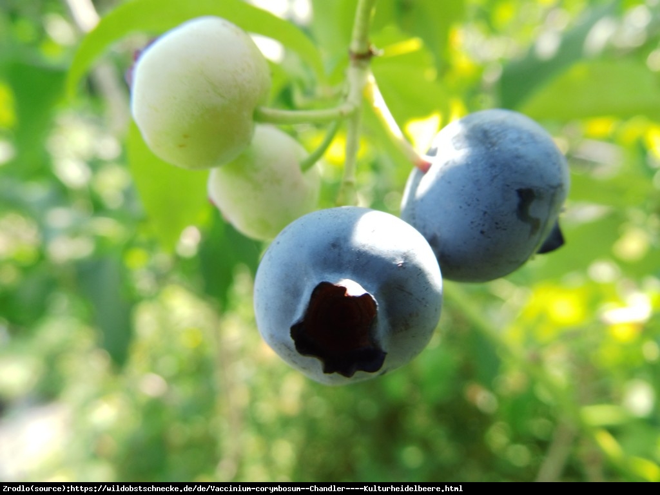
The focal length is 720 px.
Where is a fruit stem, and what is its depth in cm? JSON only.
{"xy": [303, 115], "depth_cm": 8.3}
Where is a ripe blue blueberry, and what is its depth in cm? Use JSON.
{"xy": [348, 294], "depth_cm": 6.5}
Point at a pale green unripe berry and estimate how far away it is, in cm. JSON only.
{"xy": [199, 93], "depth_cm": 7.9}
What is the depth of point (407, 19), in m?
0.119
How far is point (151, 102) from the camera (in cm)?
7.9
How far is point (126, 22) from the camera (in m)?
0.098
